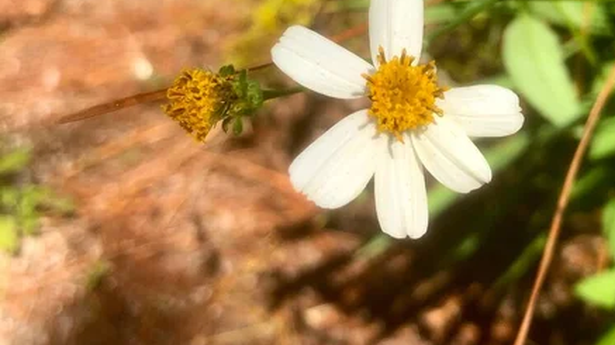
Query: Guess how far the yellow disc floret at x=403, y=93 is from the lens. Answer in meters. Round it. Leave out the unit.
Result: 0.14
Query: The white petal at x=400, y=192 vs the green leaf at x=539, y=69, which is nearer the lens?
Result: white petal
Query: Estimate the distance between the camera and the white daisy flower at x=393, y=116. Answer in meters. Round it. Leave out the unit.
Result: 0.14
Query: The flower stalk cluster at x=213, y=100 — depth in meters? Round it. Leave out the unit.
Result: 0.14
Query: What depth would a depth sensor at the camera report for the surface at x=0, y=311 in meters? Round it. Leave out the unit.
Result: 0.23
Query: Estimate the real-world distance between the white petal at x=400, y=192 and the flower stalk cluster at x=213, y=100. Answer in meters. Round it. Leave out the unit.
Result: 0.03
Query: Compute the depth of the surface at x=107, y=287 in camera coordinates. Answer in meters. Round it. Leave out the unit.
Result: 0.23
